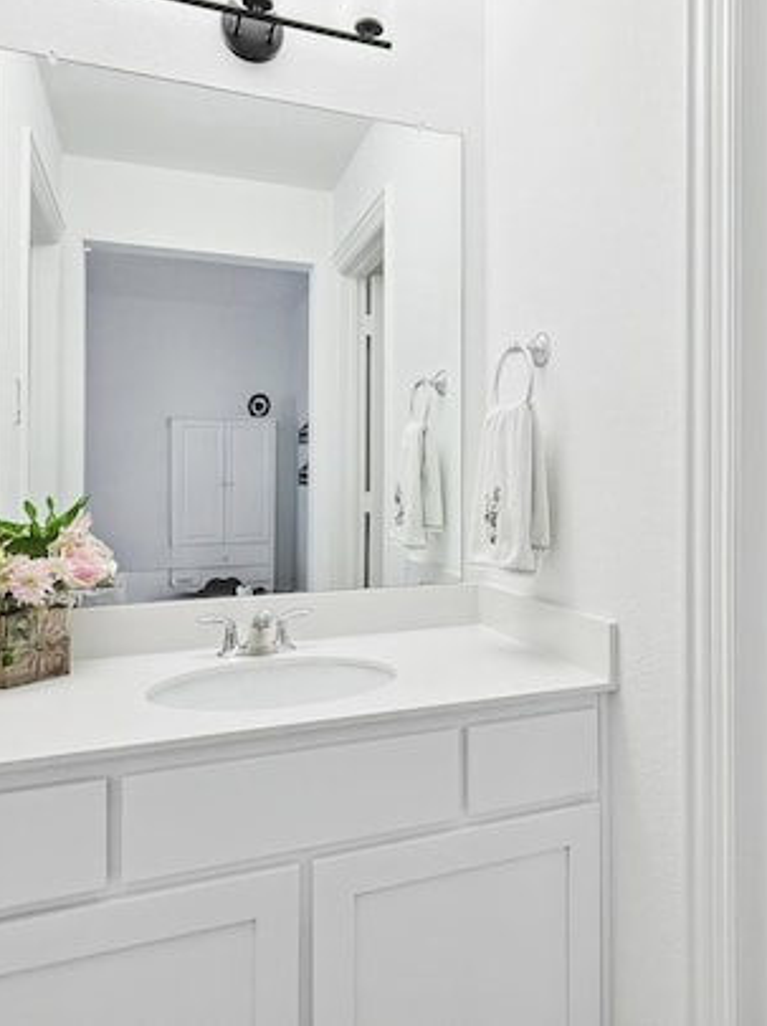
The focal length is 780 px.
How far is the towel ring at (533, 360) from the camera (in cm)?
162.0
